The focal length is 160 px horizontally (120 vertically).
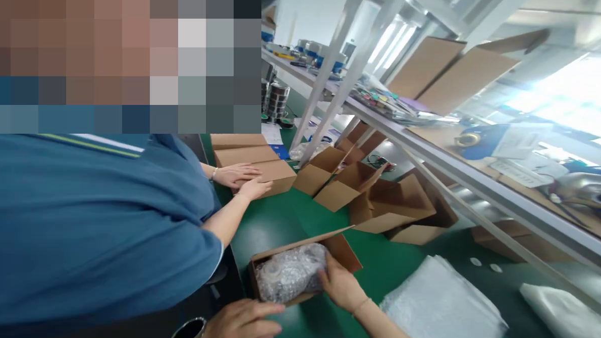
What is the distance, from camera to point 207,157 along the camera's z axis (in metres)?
0.74

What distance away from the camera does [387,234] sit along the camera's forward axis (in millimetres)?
640

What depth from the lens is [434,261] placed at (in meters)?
0.58

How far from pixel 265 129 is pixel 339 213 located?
865 millimetres

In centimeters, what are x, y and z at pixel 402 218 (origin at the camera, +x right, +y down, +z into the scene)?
(35.5, 23.1, 53.5)

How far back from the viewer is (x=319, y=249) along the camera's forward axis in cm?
42.0

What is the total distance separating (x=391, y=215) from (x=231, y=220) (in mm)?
508

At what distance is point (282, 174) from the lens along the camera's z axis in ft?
1.91

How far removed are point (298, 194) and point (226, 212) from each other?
1.263ft

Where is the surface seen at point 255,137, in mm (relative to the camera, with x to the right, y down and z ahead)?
(-194, -180, 696)

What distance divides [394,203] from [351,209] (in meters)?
0.18

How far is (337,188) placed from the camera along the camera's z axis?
0.56m

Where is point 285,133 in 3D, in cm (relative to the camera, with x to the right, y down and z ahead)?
(-10.8, -32.9, 111.9)

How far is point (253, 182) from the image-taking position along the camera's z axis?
1.481ft

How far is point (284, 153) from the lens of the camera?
2.975 feet

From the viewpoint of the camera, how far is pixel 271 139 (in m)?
1.01
